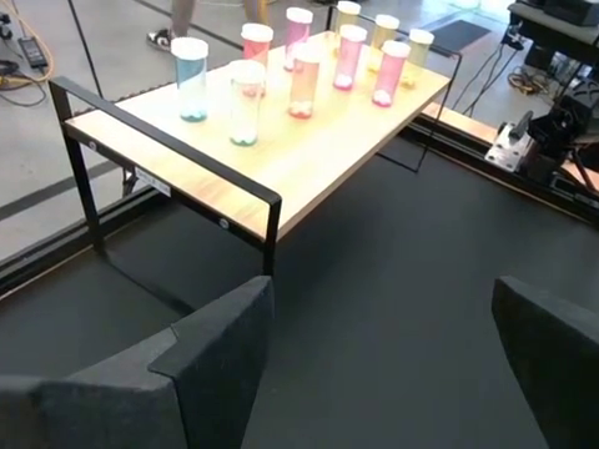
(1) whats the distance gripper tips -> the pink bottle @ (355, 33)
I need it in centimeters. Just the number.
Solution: 37.8
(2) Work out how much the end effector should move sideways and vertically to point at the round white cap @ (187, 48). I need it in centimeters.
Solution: 13.2 left and 8.1 up
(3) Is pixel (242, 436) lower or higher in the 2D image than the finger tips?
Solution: lower
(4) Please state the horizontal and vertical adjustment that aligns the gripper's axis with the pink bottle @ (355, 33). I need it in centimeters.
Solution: 0.1 right and 10.3 up
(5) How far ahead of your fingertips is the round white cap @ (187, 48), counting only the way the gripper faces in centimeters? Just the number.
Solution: 24.5
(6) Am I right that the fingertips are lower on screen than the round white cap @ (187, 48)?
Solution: yes
